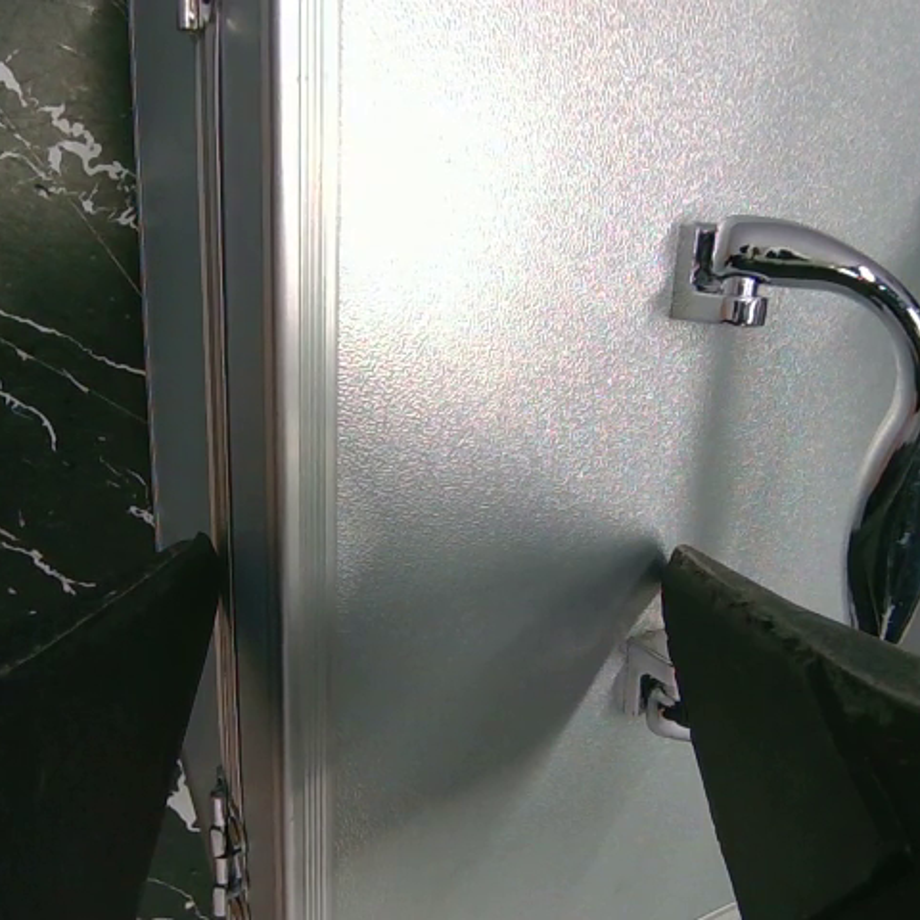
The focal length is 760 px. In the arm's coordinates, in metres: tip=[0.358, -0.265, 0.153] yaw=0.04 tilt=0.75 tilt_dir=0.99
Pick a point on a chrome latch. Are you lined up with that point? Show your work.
Chrome latch: at (652, 690)
Spot straight below the gripper: (435, 560)
Offset right in the image ≈ 0.035 m
Offset up in the image ≈ -0.025 m
Image right, in the arm's axes = (cos(yaw), sin(yaw)) = (cos(0.04), sin(0.04)) = (0.999, 0.040)
Image up, in the arm's axes = (-sin(yaw), cos(yaw)) = (-0.040, 0.999)
Move = offset right × image right + offset up × image up = 0.035 × (0.999, 0.040) + (-0.025) × (-0.040, 0.999) = (0.036, -0.024) m
Goal = tip + move = (0.358, -0.265) + (0.036, -0.024) = (0.394, -0.289) m
Length of the move = √(0.036² + (-0.024)²) = 0.043 m
Lined up (within 0.02 m)? 0.043 ≥ 0.02, so no
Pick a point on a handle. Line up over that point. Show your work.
Handle: at (736, 257)
Spot straight below the gripper: (435, 560)
Offset right in the image ≈ 0.046 m
Offset up in the image ≈ 0.058 m
Image right, in the arm's axes = (cos(yaw), sin(yaw)) = (cos(0.04), sin(0.04)) = (0.999, 0.040)
Image up, in the arm's axes = (-sin(yaw), cos(yaw)) = (-0.040, 0.999)
Move = offset right × image right + offset up × image up = 0.046 × (0.999, 0.040) + 0.058 × (-0.040, 0.999) = (0.044, 0.060) m
Goal = tip + move = (0.358, -0.265) + (0.044, 0.060) = (0.402, -0.205) m
Length of the move = √(0.044² + 0.060²) = 0.074 m
Already lined up (within 0.02 m)? 0.074 ≥ 0.02, so no
